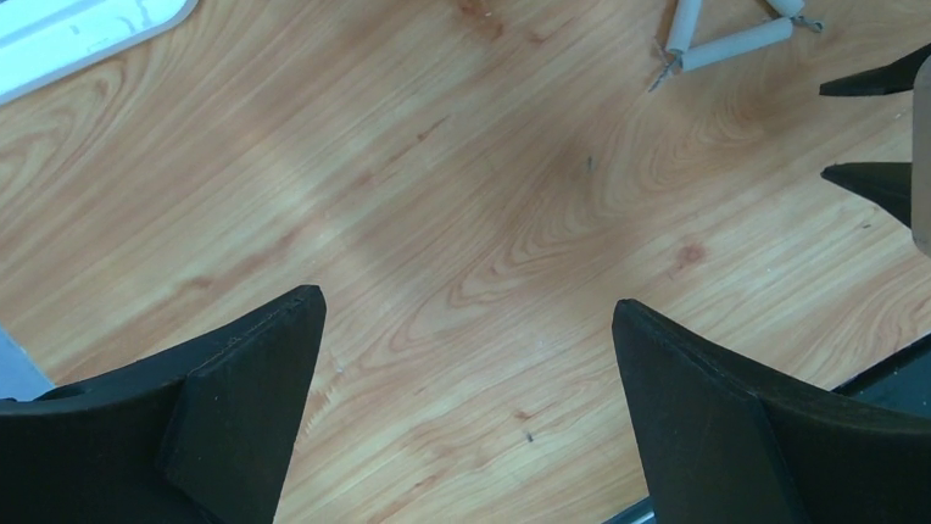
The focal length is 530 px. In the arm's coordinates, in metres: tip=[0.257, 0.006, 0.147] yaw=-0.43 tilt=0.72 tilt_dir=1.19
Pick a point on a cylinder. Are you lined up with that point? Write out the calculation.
Cylinder: pixel (773, 31)
Spot straight below the gripper: (479, 231)
Error right in the picture ~ 0.142 m
Error up in the picture ~ 0.105 m
Picture right, in the arm's axes = (cos(yaw), sin(yaw)) = (cos(-0.43), sin(-0.43)) = (0.909, -0.417)
Picture up, in the arm's axes = (-sin(yaw), cos(yaw)) = (0.417, 0.909)
Move = error right * picture right + error up * picture up = 0.142 * (0.909, -0.417) + 0.105 * (0.417, 0.909) = (0.173, 0.036) m
New position = tip + move = (0.257, 0.006) + (0.173, 0.036) = (0.430, 0.042) m
Distance to move = sqrt(0.173**2 + 0.036**2) = 0.177 m
Lined up (within 0.02 m)? 0.177 >= 0.02, so no
